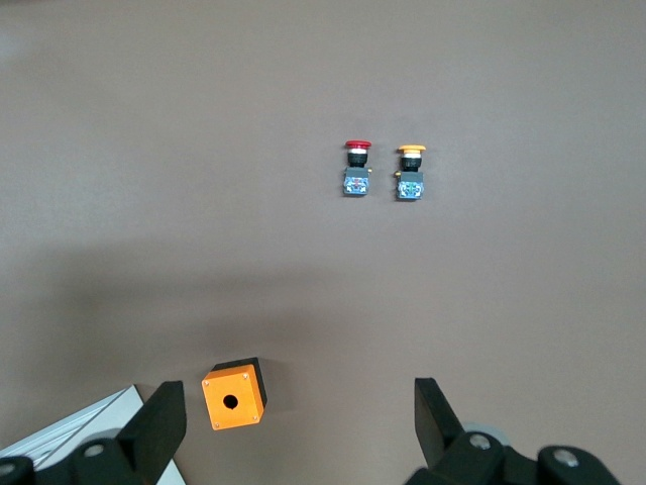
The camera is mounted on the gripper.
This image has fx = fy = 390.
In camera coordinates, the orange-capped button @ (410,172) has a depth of 560 mm.
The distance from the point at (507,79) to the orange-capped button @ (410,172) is 198 mm.
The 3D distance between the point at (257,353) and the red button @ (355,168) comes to 325 mm.
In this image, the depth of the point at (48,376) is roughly 640 mm.
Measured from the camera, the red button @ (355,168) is 563 mm away.
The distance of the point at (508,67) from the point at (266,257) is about 453 mm.
